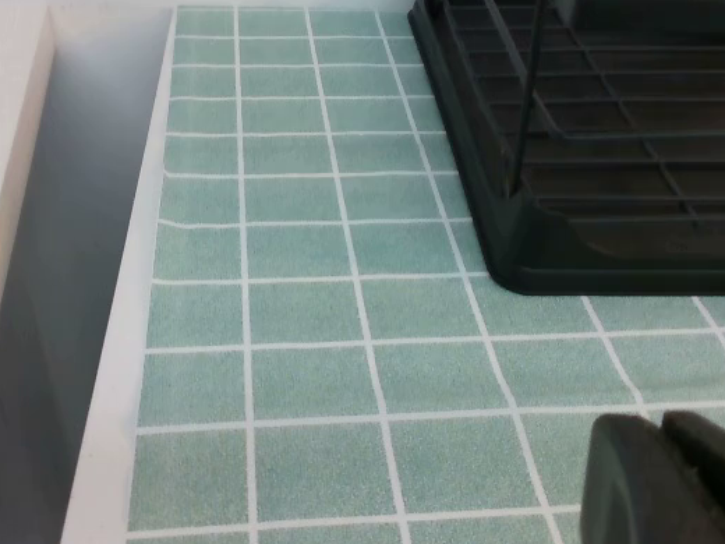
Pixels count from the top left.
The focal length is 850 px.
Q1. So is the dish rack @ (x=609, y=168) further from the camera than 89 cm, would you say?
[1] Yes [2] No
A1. [2] No

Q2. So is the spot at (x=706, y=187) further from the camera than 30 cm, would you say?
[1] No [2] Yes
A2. [2] Yes

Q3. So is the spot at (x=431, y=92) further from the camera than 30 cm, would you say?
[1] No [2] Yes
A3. [2] Yes

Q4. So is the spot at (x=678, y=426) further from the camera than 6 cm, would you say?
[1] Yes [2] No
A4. [1] Yes

